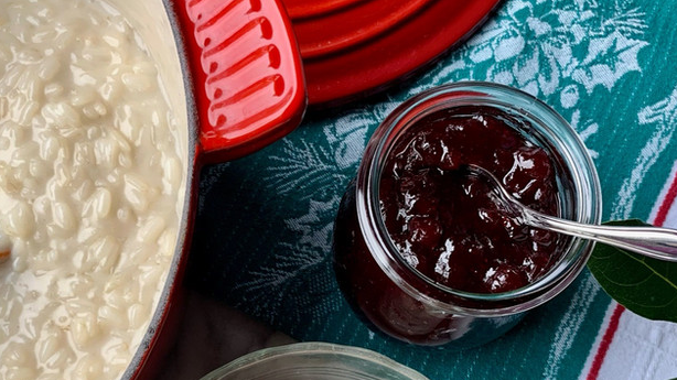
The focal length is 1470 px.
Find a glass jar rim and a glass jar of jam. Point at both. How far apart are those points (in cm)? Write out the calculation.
Glass jar rim: pixel (527, 122), depth: about 52.3 cm
Glass jar of jam: pixel (458, 218), depth: about 50.7 cm
Offset in the image plane: about 4.4 cm
Depth offset = 52.3 - 50.7 = 1.6 cm
Total distance = sqrt(offset in the image plane^2 + depth offset^2) = sqrt(4.4^2 + 1.6^2) = 4.7 cm
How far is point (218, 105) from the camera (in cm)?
45.1
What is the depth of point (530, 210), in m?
0.500
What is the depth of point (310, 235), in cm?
55.3
